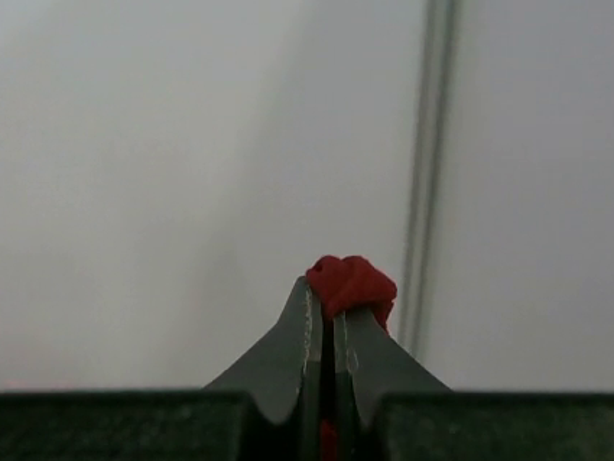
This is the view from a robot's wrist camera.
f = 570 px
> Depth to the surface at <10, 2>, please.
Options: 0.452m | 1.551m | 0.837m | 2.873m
0.452m
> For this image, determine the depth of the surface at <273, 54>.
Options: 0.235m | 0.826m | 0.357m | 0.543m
0.543m
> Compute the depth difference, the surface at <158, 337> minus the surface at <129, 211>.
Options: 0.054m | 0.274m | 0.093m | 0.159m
0.093m
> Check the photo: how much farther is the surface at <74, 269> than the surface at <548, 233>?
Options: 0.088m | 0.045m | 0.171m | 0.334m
0.088m
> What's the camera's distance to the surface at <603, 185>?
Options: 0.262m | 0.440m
0.440m
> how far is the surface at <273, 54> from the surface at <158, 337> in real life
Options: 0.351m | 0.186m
0.351m
